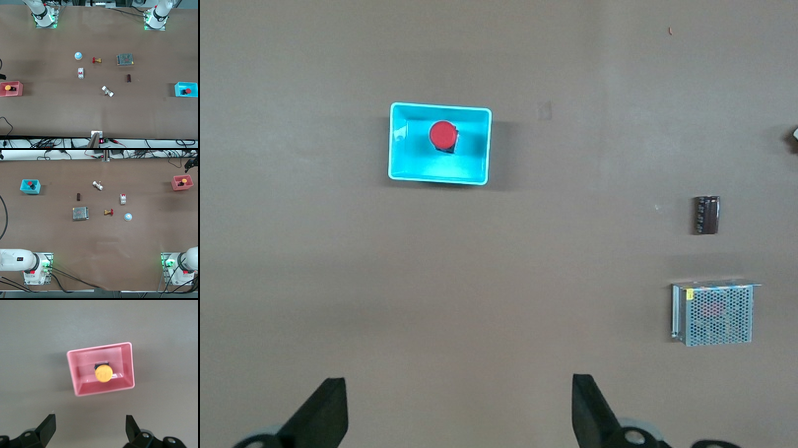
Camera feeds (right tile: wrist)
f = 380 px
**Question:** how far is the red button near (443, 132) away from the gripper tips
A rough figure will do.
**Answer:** 17 in

